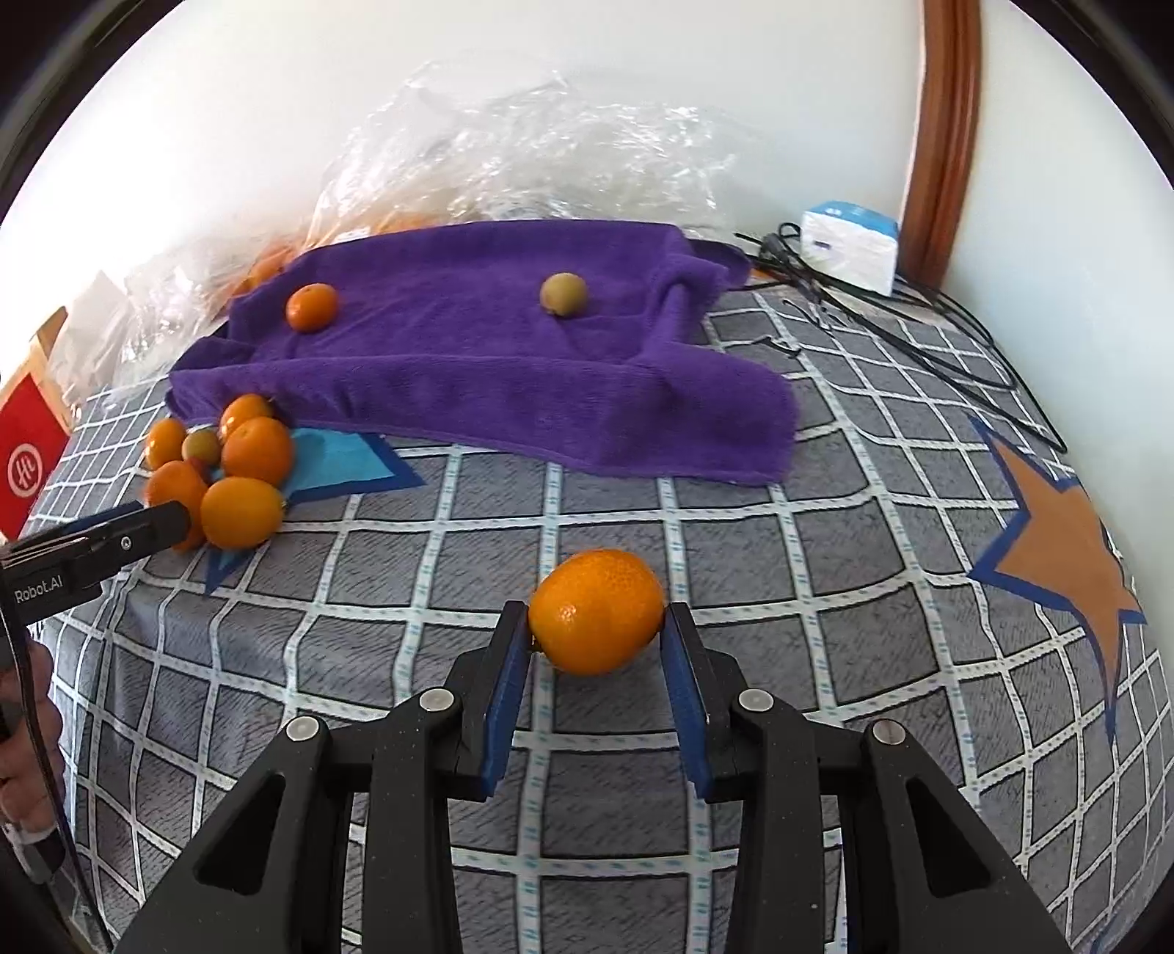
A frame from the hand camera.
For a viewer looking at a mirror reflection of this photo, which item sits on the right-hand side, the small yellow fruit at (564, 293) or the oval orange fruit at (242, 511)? the oval orange fruit
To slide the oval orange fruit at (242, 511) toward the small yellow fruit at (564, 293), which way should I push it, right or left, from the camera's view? right
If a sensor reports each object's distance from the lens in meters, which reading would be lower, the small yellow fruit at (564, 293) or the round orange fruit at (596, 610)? the round orange fruit
